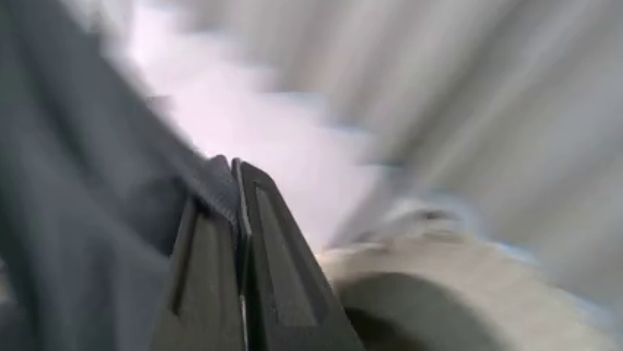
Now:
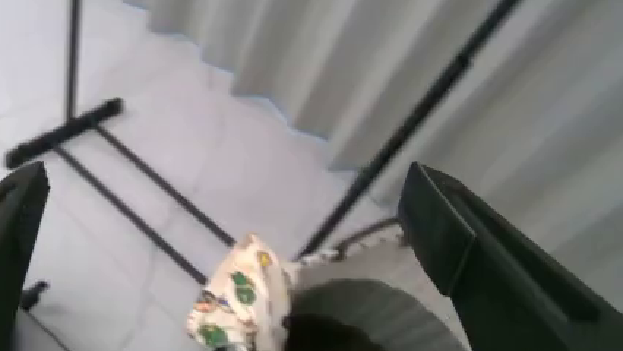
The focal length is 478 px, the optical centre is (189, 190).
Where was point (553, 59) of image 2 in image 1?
[599, 45]
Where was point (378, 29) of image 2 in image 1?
[412, 22]
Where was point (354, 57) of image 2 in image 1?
[389, 50]
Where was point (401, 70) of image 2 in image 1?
[437, 62]
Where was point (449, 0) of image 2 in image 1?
out of view
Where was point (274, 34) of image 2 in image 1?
[306, 29]
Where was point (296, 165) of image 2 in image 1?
[330, 160]
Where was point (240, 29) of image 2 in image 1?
[273, 26]
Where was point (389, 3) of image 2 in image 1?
out of view
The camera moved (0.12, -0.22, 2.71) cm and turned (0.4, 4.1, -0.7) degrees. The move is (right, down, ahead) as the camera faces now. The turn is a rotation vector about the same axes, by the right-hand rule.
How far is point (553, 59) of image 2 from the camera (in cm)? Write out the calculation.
Match in image 1: (599, 45)
Lens distortion: too large to triangulate
Depth by eye: about 103.0 cm
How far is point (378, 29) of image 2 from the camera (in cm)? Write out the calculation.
Match in image 1: (412, 22)
Lens distortion: small
Without the rotation = (412, 22) rotated by (-0.4, -4.1, 0.7) degrees = (373, 33)
Disparity in x = 373 - 378 = -5 px, too small to triangulate
Depth by eye: about 126.8 cm
